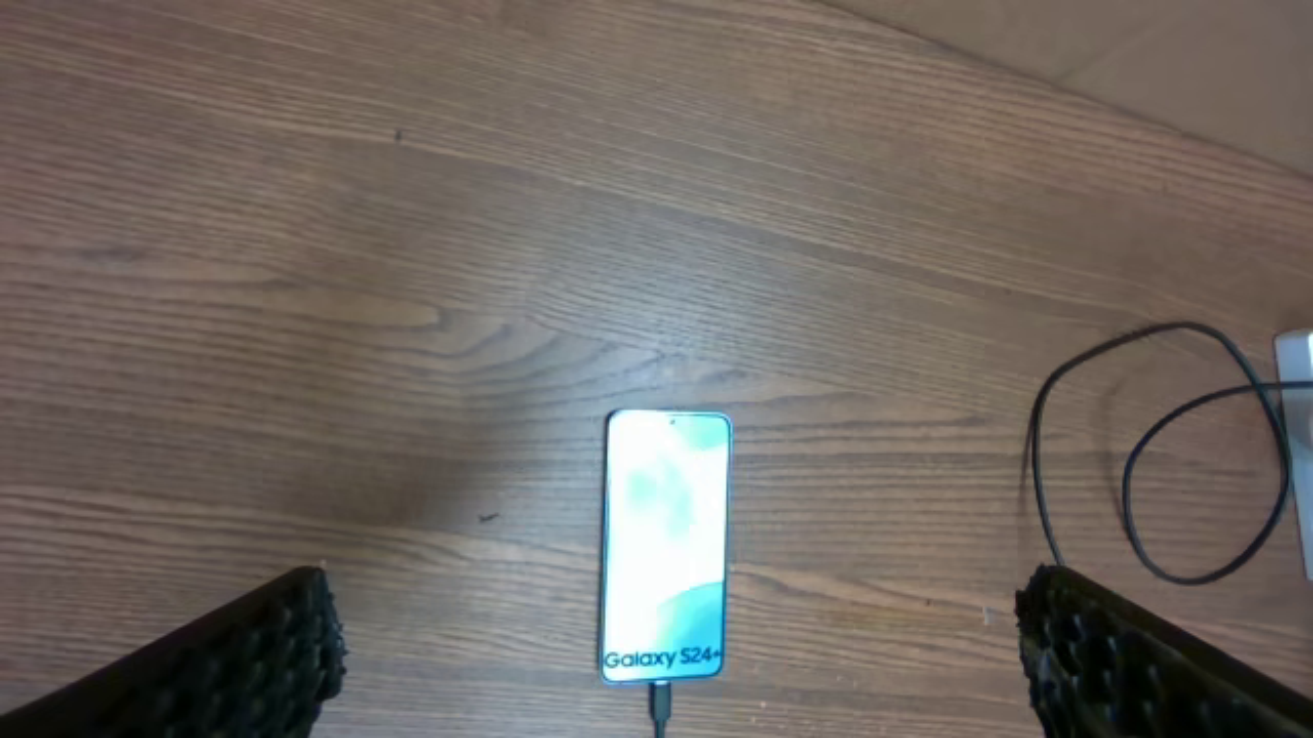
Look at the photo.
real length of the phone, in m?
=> 0.155 m.
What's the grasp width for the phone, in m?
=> 0.074 m.
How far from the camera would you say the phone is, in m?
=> 0.392 m.
